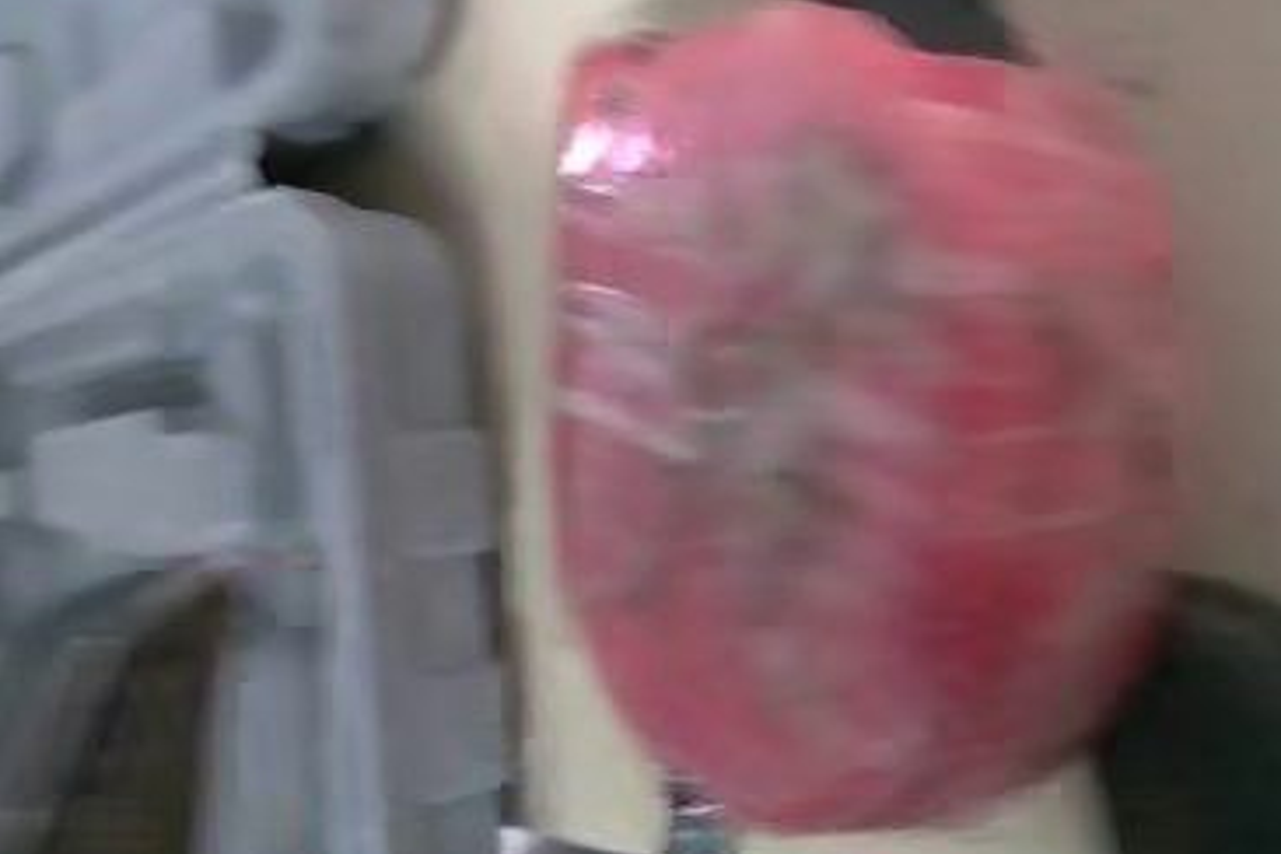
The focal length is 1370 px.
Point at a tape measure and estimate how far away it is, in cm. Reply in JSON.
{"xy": [848, 390], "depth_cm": 8.1}
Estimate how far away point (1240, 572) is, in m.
0.087
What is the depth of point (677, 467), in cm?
9.4
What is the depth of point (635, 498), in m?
0.098
